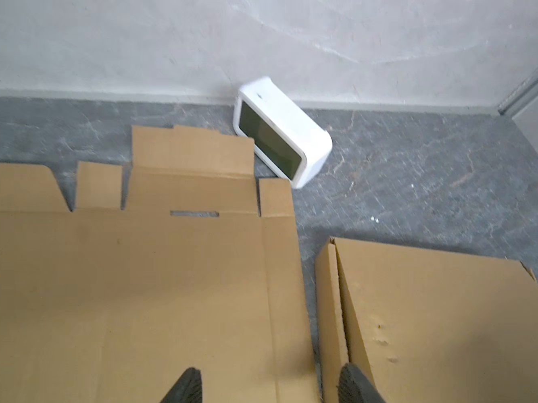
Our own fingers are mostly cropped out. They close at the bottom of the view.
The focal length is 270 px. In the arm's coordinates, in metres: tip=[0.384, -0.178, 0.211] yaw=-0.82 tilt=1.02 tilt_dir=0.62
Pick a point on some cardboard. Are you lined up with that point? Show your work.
Cardboard: pixel (469, 351)
Where the gripper would land if it went straight down: (225, 396)
Offset right in the image ≈ 0.215 m
Offset up in the image ≈ 0.031 m
Image right, in the arm's axes = (cos(yaw), sin(yaw)) = (cos(-0.82), sin(-0.82)) = (0.682, -0.731)
Image up, in the arm's axes = (-sin(yaw), cos(yaw)) = (0.731, 0.682)
Move = offset right × image right + offset up × image up = 0.215 × (0.682, -0.731) + 0.031 × (0.731, 0.682) = (0.169, -0.136) m
Target = tip + move = (0.384, -0.178) + (0.169, -0.136) = (0.553, -0.314) m
Length of the move = √(0.169² + (-0.136)²) = 0.217 m
Lined up (within 0.02 m)? 0.217 ≥ 0.02, so no
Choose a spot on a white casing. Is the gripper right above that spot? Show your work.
White casing: pixel (308, 138)
Where the gripper would land if it went straight down: (225, 396)
Offset right in the image ≈ 0.072 m
Offset up in the image ≈ 0.250 m
Image right, in the arm's axes = (cos(yaw), sin(yaw)) = (cos(-0.82), sin(-0.82)) = (0.682, -0.731)
Image up, in the arm's axes = (-sin(yaw), cos(yaw)) = (0.731, 0.682)
Move = offset right × image right + offset up × image up = 0.072 × (0.682, -0.731) + 0.250 × (0.731, 0.682) = (0.232, 0.118) m
Target = tip + move = (0.384, -0.178) + (0.232, 0.118) = (0.616, -0.060) m
Length of the move = √(0.232² + 0.118²) = 0.260 m
Lined up (within 0.02 m)? 0.260 ≥ 0.02, so no
